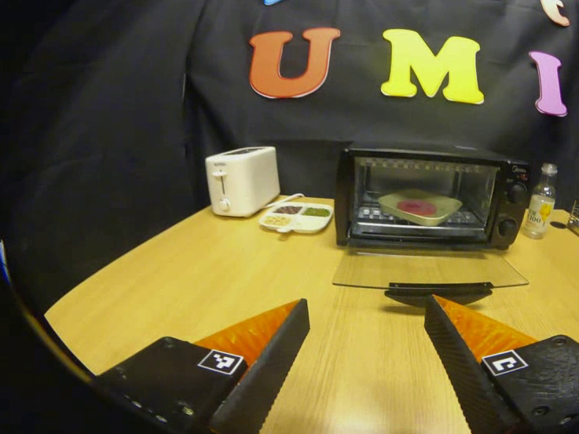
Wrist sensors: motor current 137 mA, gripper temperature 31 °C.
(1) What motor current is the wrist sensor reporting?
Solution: 137 mA
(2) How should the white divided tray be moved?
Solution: Keep it level so the food in its sections doesn't spill or mix.
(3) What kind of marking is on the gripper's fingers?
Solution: Black and white square markers
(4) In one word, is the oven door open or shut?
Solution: Open
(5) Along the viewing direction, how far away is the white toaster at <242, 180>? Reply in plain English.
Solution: As far as I can tell, the white toaster at <242, 180> is 578 mm from the camera.
